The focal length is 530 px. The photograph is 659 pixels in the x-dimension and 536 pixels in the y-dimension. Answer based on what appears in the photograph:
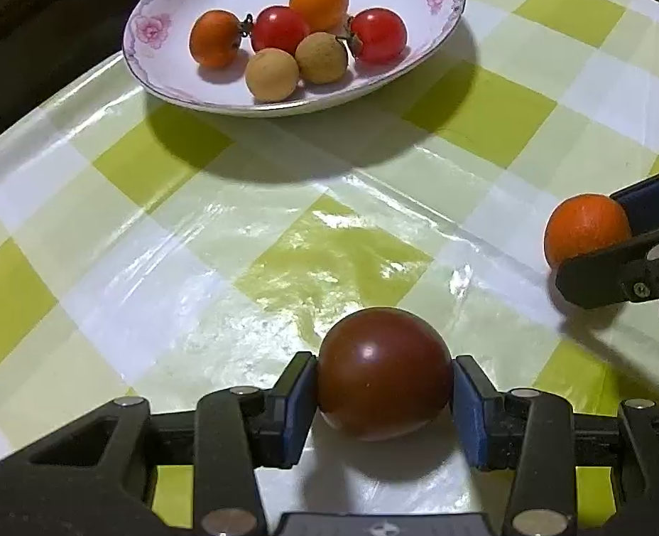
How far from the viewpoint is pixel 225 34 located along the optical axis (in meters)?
0.246

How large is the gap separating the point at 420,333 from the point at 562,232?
6.5 cm

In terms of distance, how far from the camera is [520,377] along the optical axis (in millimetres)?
170

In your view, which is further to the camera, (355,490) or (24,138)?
(24,138)

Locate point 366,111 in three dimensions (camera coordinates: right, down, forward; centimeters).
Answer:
(1.7, -7.5, 24.5)

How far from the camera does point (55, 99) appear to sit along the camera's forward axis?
0.875 ft

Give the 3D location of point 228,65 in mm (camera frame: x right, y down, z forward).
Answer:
(-56, -107, 264)

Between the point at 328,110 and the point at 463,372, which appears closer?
the point at 463,372

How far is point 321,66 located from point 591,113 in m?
0.133

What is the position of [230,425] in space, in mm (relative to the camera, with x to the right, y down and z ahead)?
(-18, 28, 92)

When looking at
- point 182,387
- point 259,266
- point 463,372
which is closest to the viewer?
point 463,372

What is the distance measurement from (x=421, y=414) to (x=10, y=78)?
0.288 m

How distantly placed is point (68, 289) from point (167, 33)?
6.15 inches

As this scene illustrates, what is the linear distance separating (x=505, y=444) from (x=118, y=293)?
165 mm

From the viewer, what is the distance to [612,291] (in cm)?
14.3

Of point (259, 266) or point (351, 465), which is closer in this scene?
point (351, 465)

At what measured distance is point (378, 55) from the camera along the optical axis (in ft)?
0.780

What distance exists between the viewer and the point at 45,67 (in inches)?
10.62

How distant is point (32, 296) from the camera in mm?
211

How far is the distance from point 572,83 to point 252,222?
173 mm

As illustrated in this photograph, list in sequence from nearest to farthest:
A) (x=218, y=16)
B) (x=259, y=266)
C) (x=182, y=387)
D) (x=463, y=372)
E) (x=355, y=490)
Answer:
(x=463, y=372) < (x=355, y=490) < (x=182, y=387) < (x=259, y=266) < (x=218, y=16)

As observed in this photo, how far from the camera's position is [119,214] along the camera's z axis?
230mm

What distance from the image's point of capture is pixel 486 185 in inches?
8.41
